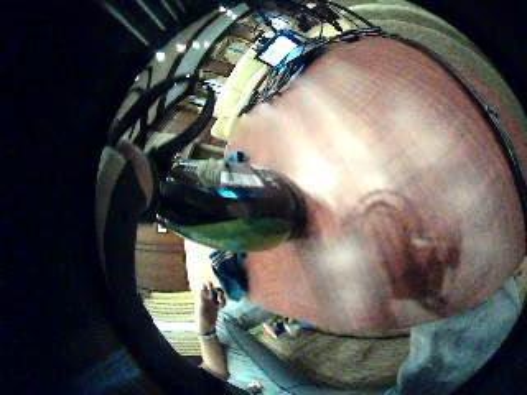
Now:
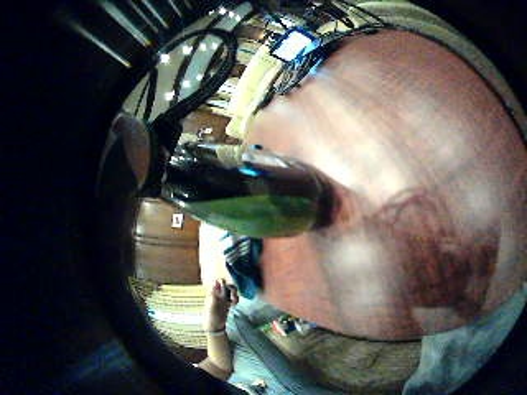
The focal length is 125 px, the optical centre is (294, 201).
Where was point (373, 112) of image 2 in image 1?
[349, 120]
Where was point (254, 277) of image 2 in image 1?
[239, 279]
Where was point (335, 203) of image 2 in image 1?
[311, 207]
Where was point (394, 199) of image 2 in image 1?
[364, 202]
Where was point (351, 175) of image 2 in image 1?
[324, 182]
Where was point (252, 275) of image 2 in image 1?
[238, 277]
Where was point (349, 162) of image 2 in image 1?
[324, 168]
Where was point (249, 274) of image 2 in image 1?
[234, 276]
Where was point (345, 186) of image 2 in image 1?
[319, 192]
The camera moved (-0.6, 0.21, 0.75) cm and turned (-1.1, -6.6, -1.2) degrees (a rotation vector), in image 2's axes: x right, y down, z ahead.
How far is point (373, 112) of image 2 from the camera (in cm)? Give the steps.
Match in image 1: (349, 120)
Lens distortion: too large to triangulate
Depth by eye ≈ 7.3 cm
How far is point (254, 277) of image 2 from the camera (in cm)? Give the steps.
Match in image 1: (239, 279)
Lens distortion: too large to triangulate
Depth by eye ≈ 21.0 cm
